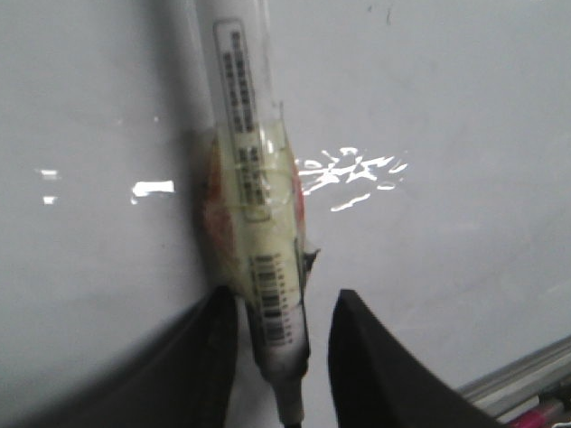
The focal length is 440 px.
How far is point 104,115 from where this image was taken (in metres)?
0.103

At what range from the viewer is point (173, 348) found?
83mm

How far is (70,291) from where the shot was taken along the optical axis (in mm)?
106

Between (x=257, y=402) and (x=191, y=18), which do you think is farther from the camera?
(x=257, y=402)

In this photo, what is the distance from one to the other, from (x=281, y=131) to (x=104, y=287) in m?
0.057

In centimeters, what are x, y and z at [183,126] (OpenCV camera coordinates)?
(-2.6, -2.2, 11.2)

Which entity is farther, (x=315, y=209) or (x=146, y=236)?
(x=315, y=209)

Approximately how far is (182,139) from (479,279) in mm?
139

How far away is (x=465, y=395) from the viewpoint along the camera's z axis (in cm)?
19.2

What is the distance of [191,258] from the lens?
11.9cm

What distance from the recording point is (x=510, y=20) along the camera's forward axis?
0.174 metres

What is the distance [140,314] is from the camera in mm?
114

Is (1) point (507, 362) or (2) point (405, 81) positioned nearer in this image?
(2) point (405, 81)

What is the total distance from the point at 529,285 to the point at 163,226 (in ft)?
0.577

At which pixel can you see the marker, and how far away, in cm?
(252,205), 9.7 cm

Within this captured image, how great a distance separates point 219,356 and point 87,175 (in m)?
0.051

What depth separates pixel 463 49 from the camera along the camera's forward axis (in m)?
0.163

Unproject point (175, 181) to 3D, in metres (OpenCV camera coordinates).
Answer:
(-0.028, -0.008, 0.113)
